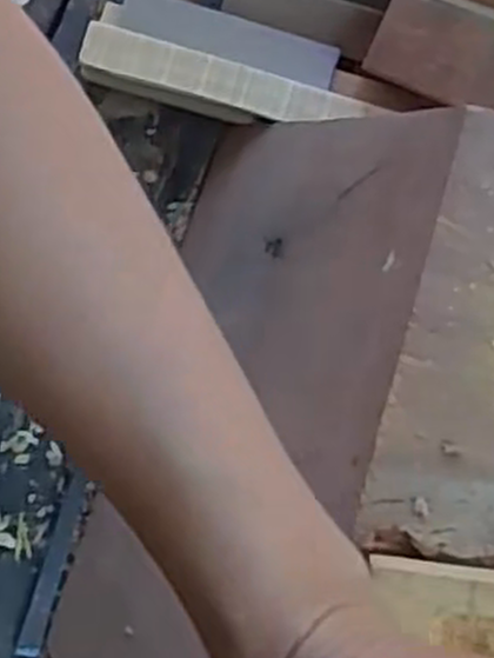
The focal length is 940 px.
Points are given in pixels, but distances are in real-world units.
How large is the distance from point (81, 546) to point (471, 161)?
317 millimetres

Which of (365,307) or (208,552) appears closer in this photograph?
(208,552)

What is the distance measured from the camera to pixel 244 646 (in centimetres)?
22.6

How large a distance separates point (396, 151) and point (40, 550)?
1.009 ft

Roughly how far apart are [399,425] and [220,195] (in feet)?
0.70

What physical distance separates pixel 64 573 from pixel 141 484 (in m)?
0.36

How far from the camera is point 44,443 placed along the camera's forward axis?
58.5 centimetres

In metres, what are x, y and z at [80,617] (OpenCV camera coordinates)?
(-0.088, 0.153, 0.553)

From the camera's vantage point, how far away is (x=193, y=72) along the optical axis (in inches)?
21.60

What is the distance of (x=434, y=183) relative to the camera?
0.43 meters

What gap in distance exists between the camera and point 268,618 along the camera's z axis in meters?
0.23

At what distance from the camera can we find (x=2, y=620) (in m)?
0.57

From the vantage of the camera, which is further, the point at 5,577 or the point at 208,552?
the point at 5,577

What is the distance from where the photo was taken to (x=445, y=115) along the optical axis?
43.6 cm

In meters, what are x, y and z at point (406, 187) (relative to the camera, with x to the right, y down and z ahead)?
(0.077, -0.068, 0.444)

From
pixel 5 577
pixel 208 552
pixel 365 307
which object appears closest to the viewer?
pixel 208 552

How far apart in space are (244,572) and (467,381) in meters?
0.21

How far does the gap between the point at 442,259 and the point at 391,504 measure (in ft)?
0.35

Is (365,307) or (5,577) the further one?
(5,577)

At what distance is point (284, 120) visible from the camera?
549 mm

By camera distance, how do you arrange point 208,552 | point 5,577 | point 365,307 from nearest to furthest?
point 208,552 → point 365,307 → point 5,577

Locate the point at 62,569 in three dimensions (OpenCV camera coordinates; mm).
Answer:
(-102, 132, 573)

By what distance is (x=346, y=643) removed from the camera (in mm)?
224
